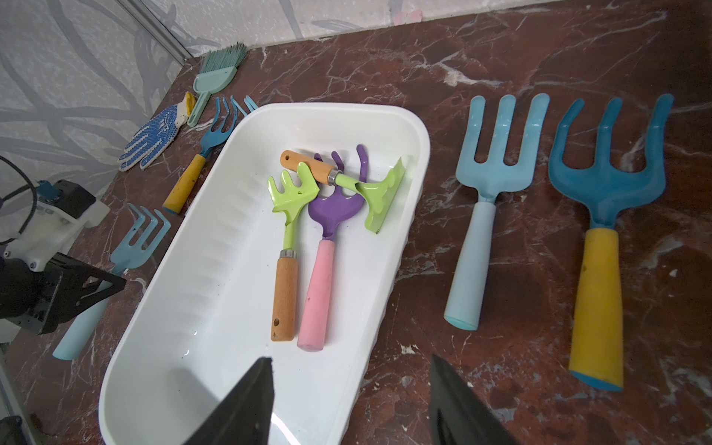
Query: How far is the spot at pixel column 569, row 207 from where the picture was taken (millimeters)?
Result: 221 millimeters
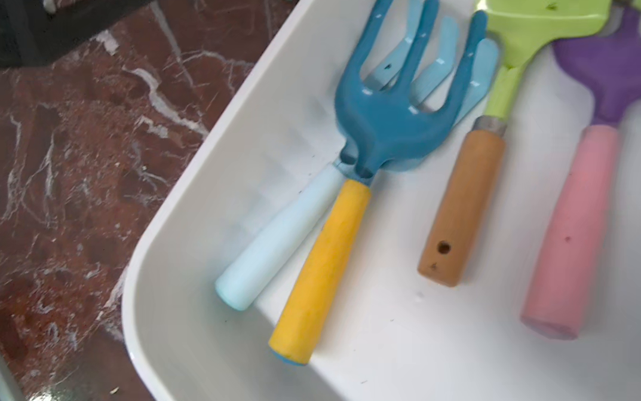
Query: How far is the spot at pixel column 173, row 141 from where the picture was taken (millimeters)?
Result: 317 millimeters
